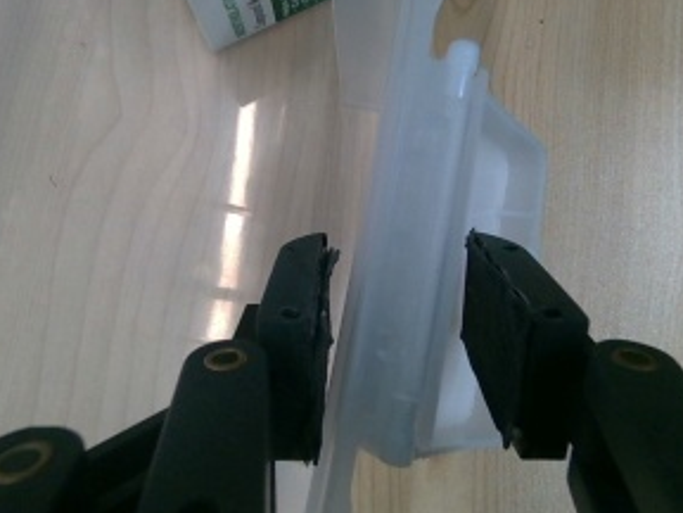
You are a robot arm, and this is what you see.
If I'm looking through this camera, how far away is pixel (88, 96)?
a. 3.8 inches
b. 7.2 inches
b.
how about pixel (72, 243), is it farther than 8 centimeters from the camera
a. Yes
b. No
a.
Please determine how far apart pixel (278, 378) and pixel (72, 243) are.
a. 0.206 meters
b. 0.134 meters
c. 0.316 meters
b.
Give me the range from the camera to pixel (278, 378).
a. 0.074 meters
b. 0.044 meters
a.
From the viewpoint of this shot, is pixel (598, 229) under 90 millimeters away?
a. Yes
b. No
b.
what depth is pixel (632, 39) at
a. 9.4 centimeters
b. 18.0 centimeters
b.
